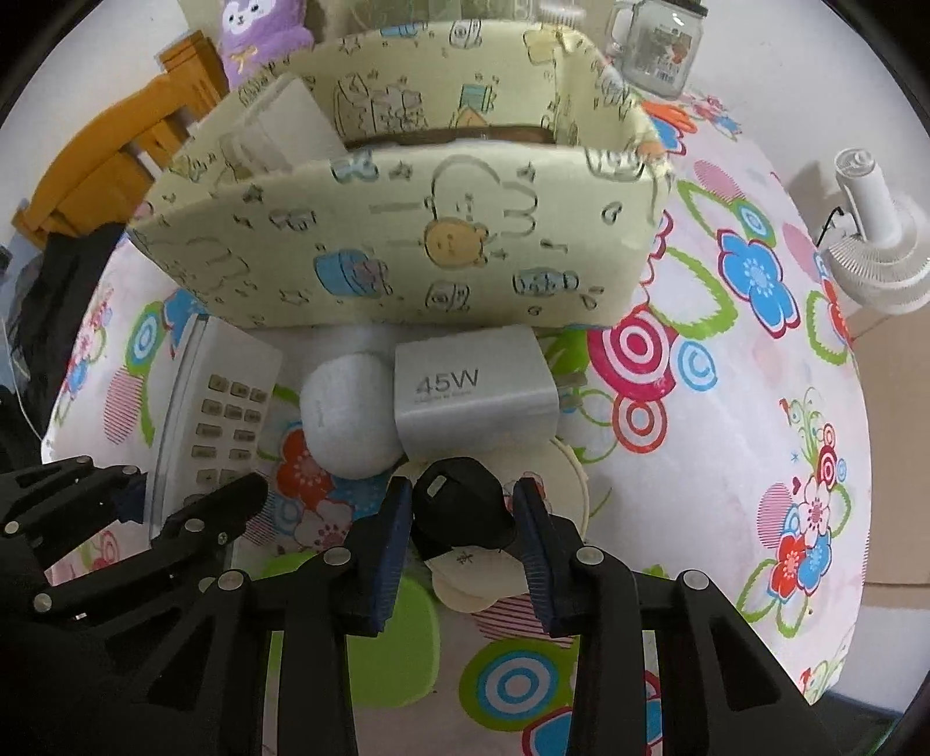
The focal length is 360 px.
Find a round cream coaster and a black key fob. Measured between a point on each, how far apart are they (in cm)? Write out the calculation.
Round cream coaster: pixel (557, 482), depth ≈ 13.9 cm
Black key fob: pixel (461, 503), depth ≈ 11.8 cm
Offset in the image plane ≈ 3.9 cm
Depth offset = 13.9 − 11.8 = 2.1 cm
Distance = √(offset in the image plane² + depth offset²) = √(3.9² + 2.1²) = 4.4 cm
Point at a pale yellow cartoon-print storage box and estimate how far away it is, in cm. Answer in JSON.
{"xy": [406, 249], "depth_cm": 10.7}
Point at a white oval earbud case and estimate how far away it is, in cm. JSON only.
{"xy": [348, 419], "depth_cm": 13.9}
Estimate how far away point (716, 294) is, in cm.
17.0
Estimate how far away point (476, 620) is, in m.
0.133
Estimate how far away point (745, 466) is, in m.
0.143
